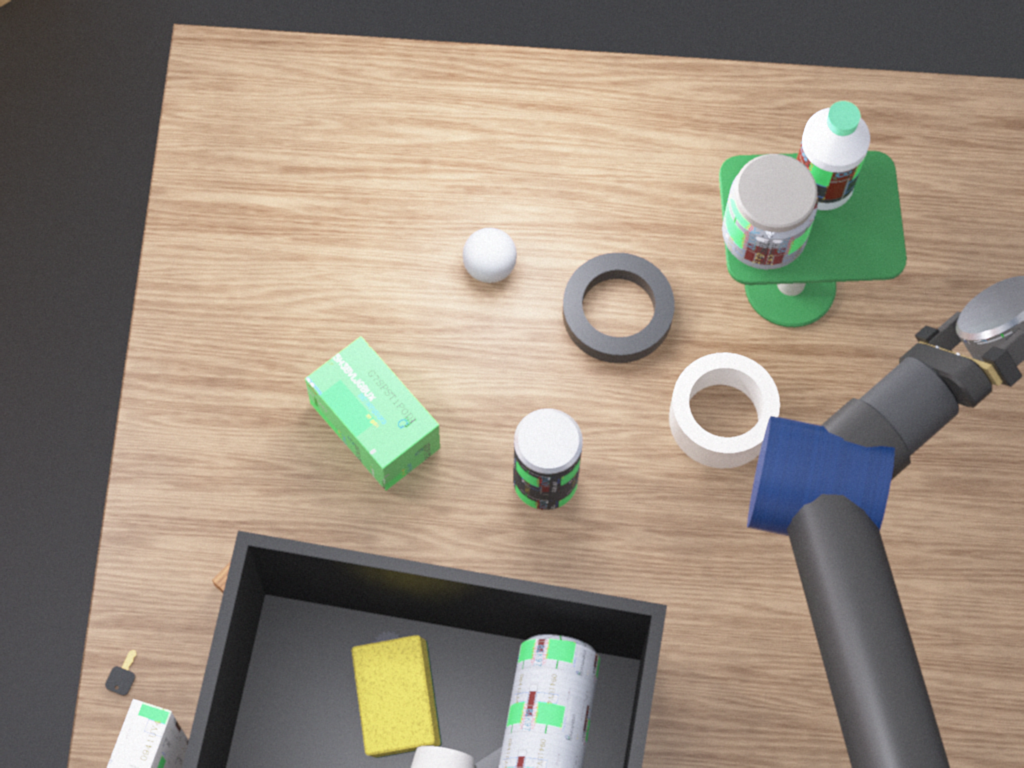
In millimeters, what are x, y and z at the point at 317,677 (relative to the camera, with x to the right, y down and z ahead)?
(-190, 287, 2116)

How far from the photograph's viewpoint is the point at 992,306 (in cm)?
187.6

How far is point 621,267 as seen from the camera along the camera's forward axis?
2256 mm

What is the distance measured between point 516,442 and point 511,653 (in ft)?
0.699

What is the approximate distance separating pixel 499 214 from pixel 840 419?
1.937 ft

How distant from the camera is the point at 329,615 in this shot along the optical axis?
2139mm

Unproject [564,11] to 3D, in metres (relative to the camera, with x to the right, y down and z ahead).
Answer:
(0.080, -0.567, 3.301)

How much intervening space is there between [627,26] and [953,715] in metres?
1.486

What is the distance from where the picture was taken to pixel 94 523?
2997 millimetres

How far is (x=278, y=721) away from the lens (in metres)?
2.100

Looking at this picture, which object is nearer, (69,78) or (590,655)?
(590,655)

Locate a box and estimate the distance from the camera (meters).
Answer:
[373,413], 2.145 meters

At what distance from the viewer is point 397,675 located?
206.6 cm

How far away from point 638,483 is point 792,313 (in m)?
0.247

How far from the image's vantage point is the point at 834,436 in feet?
5.974

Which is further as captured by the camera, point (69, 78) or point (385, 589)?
point (69, 78)

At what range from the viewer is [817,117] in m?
2.039

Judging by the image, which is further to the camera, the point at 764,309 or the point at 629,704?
the point at 764,309
